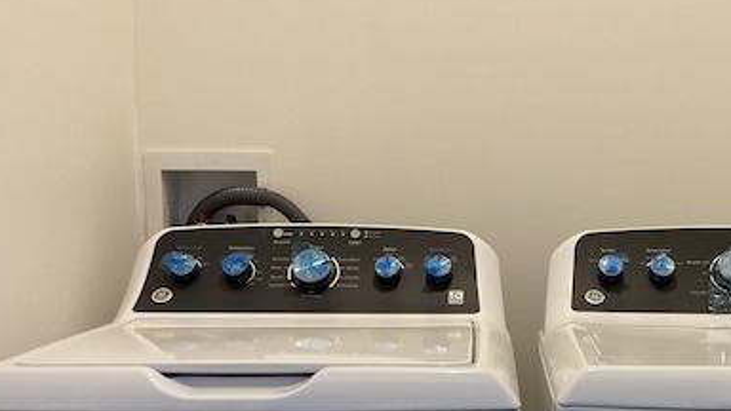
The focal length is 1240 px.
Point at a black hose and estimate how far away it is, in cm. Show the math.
Pixel: (248, 200)
Endpoints: (189, 212), (296, 204)
Size in pixels = sqrt((296 - 189)^2 + (212 - 204)^2) = 107 px
Actual size ≈ 19.3 cm
Depth = focal length * actual size / size in pixels = 1240 * 19.3 / 107 = 223.7 cm
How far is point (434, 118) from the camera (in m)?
2.345
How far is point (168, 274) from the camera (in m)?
2.009
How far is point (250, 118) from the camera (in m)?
2.323
